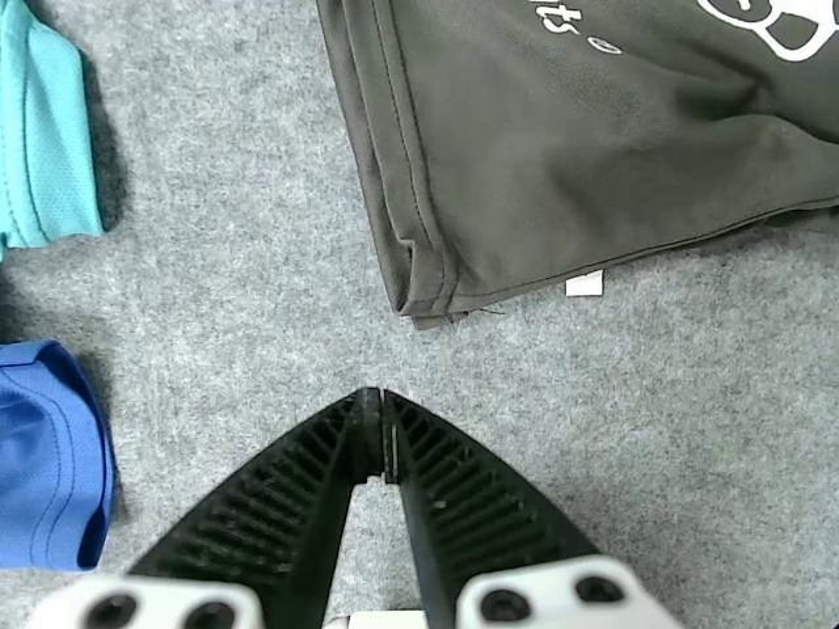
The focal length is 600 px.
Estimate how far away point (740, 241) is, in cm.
22.0
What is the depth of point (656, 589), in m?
0.240
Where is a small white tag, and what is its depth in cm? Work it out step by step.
Location: (585, 283)
Edge pixels: (565, 286), (602, 282)
Span in the image = sqrt((602 - 565)^2 + (286 - 282)^2) = 37 px
Actual span ≈ 1.4 cm
Distance = focal length * actual span / span in the image = 600 * 1.4 / 37 = 22.7 cm
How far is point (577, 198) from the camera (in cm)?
21.9
